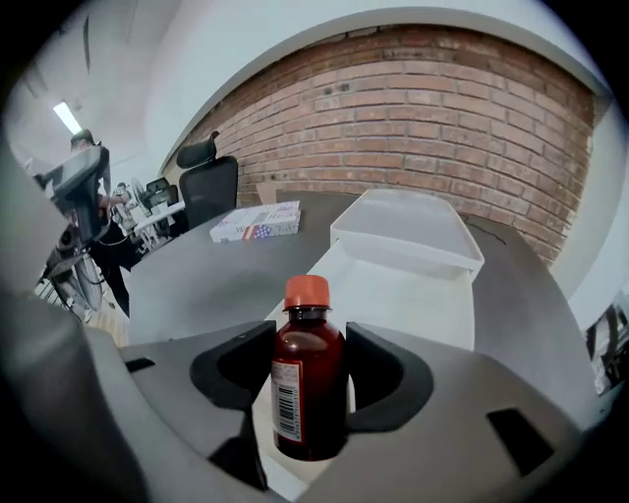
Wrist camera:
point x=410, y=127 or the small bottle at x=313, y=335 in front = The small bottle at x=313, y=335
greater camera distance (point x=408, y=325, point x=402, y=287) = Point x=402, y=287
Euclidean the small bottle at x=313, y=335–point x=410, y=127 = 656 mm
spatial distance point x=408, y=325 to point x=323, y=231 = 286 mm
